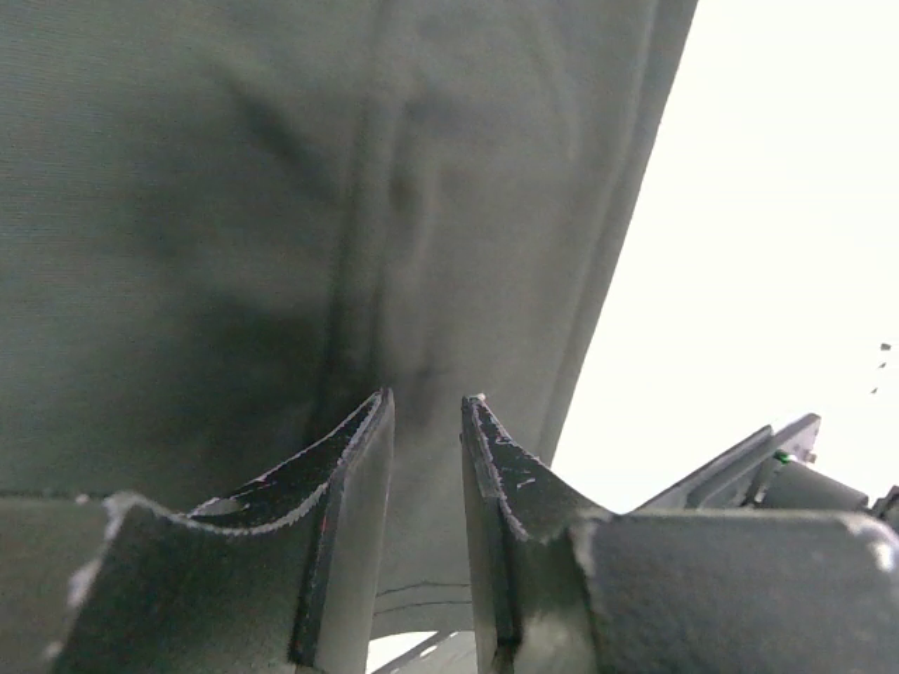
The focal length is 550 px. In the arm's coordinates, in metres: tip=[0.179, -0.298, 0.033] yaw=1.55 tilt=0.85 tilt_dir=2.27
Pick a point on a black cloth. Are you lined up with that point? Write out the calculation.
Black cloth: pixel (278, 209)
Going straight down, the gripper lands at: (384, 381)
Offset right in the picture: about -0.027 m
Offset up in the picture: about 0.052 m
Picture right, in the arm's axes = (cos(yaw), sin(yaw)) = (cos(1.55), sin(1.55)) = (0.021, 1.000)
Picture up, in the arm's axes = (-sin(yaw), cos(yaw)) = (-1.000, 0.021)
Move = offset right * picture right + offset up * picture up = -0.027 * (0.021, 1.000) + 0.052 * (-1.000, 0.021) = (-0.053, -0.026) m
New position = tip + move = (0.179, -0.298) + (-0.053, -0.026) = (0.126, -0.324) m
Distance to move = sqrt((-0.053)^2 + (-0.026)^2) = 0.059 m
Lined up (within 0.02 m)? 0.059 >= 0.02, so no
